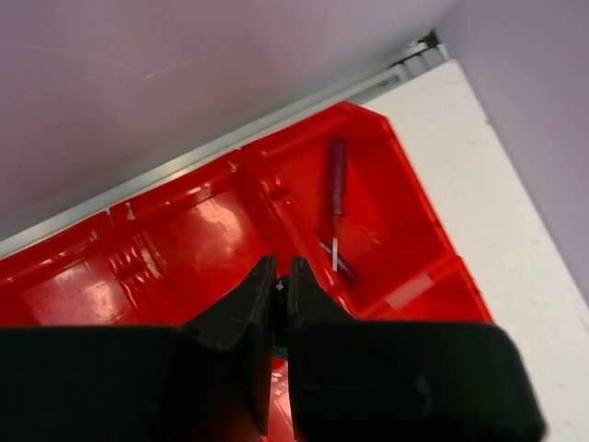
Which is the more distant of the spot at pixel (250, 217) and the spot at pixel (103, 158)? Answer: The spot at pixel (250, 217).
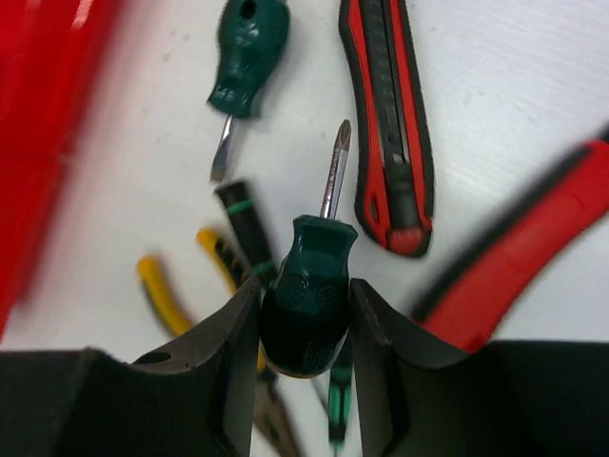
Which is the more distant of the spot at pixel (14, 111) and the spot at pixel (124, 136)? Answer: The spot at pixel (124, 136).
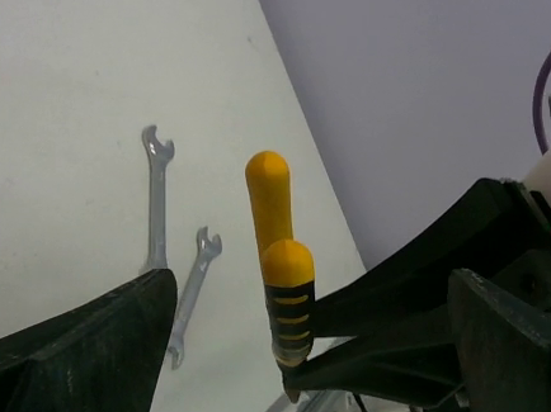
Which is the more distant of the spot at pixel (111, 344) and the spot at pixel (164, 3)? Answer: The spot at pixel (164, 3).
